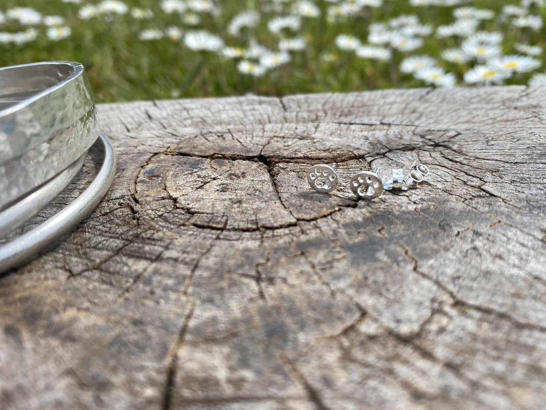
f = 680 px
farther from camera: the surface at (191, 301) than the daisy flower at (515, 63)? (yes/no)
no

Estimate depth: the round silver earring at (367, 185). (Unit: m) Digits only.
0.176

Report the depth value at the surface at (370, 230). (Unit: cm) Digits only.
16.1

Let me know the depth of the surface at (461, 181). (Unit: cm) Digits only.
18.0

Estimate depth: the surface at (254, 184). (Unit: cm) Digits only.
18.2

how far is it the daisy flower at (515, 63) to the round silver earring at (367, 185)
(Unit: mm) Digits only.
142

